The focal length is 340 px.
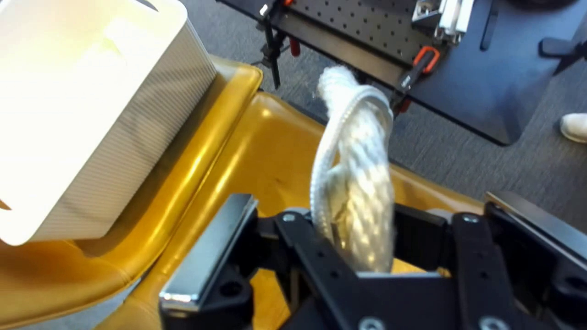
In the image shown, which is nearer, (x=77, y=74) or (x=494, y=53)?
(x=494, y=53)

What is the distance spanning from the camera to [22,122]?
0.621 m

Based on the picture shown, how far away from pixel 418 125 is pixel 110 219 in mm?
1221

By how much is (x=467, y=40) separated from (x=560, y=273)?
0.574m

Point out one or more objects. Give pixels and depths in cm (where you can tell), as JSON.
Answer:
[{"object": "bin", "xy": [133, 151], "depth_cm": 50.7}, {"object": "thick rope", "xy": [366, 174]}, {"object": "dark perforated worktable", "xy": [349, 27], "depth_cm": 57.7}]

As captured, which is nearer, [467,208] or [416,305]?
[416,305]

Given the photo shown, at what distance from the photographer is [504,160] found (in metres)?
1.340

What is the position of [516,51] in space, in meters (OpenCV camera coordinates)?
(0.369, -0.188, 0.558)

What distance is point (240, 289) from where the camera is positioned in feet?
0.309

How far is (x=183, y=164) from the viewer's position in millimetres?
577

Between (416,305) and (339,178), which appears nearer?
(416,305)

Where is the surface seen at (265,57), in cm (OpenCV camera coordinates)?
(-5.5, -21.4, 67.2)

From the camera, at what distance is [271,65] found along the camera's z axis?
685mm

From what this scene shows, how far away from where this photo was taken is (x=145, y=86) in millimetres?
460

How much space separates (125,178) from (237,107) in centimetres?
21.5

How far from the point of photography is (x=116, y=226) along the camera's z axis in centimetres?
56.2

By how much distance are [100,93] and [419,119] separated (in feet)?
3.914

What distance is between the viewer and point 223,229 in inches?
4.56
